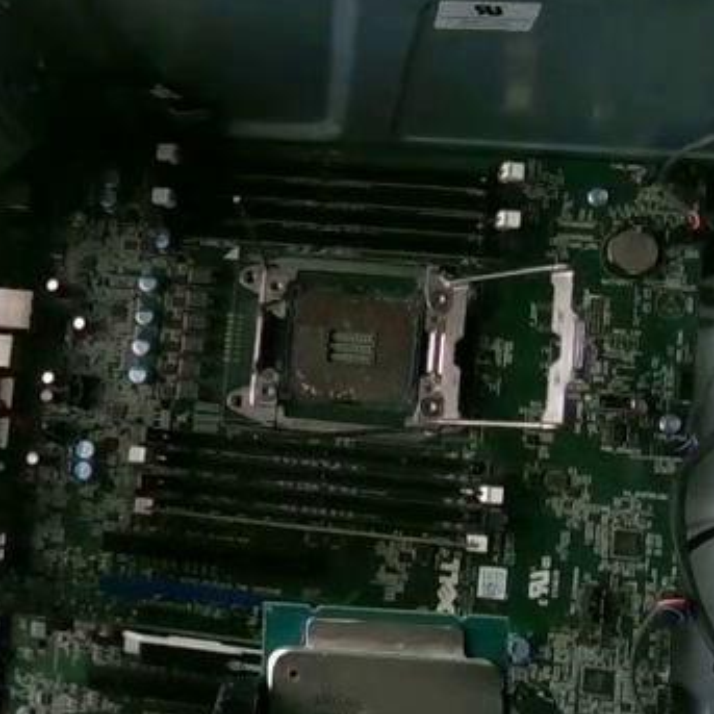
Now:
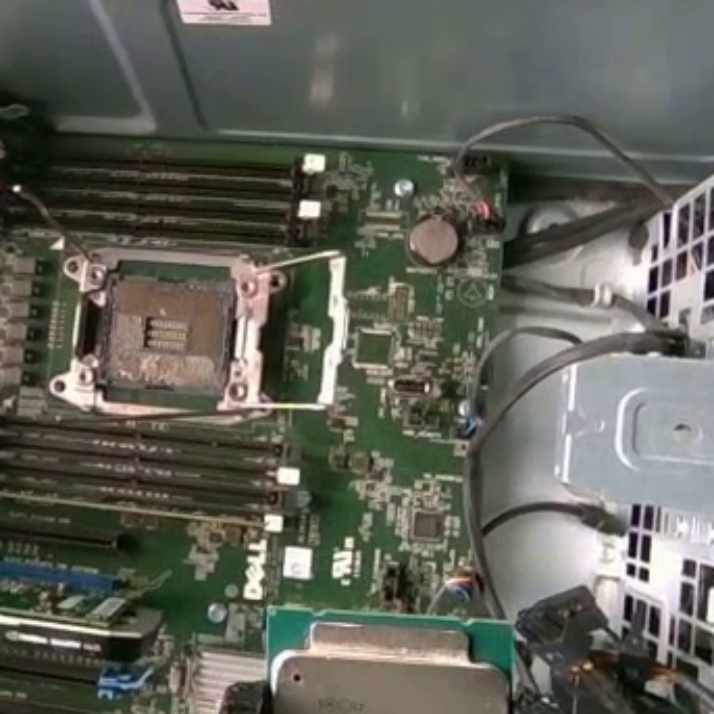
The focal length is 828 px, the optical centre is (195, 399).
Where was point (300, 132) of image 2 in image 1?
[491, 139]
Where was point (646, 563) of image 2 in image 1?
out of view
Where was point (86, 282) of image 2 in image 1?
[265, 293]
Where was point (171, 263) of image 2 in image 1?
[354, 273]
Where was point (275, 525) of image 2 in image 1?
[481, 546]
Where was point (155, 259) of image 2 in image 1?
[336, 269]
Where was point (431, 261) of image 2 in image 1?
[630, 272]
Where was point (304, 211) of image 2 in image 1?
[503, 221]
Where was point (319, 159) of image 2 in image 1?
[518, 167]
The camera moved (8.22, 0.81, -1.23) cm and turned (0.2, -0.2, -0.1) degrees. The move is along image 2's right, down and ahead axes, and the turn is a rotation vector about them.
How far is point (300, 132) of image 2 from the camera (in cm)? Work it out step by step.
Match in image 1: (491, 139)
Lens distortion: small
With the camera's turn undone = (491, 139) rotated by (-0.2, 0.2, 0.1) degrees = (494, 142)
Shift in x = 494 - 300 = 194 px
Pixels from centre = 494 - 195 = 299 px
Depth = (focal length * move right - pixels from centre * move ahead) / shift = (828 * 8.22 - 299 * (-1.23)) / 194 = (6806.16 - (-367.77)) / 194 = 7173.93 / 194 = 37.0 cm
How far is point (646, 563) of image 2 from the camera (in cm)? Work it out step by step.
Match in image 1: out of view, so can't triangulate
Depth ≈ 32.8 cm
